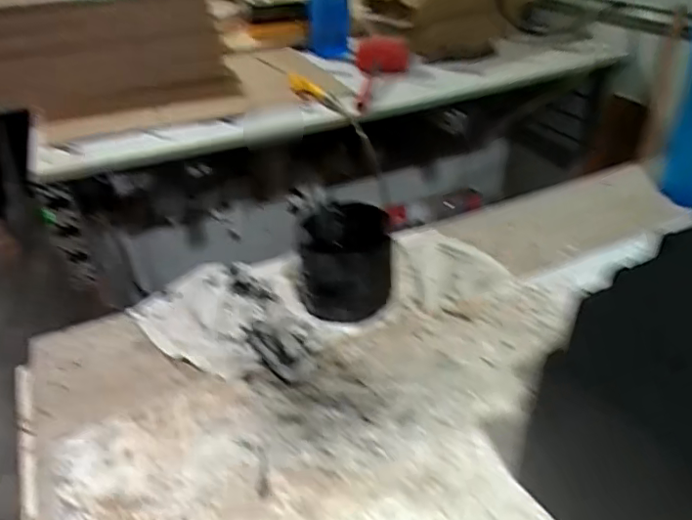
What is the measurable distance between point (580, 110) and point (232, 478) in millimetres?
1437

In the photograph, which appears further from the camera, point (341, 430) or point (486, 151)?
point (486, 151)

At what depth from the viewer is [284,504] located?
412mm

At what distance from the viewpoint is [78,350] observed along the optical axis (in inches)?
22.12

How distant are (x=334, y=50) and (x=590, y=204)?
41.52 inches

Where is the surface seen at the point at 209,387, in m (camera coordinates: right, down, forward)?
(-0.124, 0.116, 0.510)

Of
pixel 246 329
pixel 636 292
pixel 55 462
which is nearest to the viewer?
pixel 636 292

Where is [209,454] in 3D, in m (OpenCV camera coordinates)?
(-0.109, 0.155, 0.450)

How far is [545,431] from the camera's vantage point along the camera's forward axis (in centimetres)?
42.9

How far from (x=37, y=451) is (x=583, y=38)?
1.44m

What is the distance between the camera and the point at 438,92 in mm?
1235

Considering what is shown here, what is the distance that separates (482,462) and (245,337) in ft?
0.83

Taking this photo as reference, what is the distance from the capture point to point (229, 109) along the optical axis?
4.134ft

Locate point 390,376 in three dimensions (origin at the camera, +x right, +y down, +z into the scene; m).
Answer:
(0.041, 0.108, 0.517)

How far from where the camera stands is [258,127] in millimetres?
1142

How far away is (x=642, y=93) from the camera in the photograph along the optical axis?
4.491 feet

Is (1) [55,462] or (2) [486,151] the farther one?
(2) [486,151]

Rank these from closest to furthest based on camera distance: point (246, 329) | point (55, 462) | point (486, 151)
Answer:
point (55, 462)
point (246, 329)
point (486, 151)

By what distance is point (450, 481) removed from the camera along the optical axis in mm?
426

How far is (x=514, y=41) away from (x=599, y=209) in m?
0.84

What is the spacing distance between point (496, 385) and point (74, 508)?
353 millimetres

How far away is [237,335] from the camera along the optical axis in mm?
560

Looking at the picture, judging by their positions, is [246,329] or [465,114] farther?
[465,114]
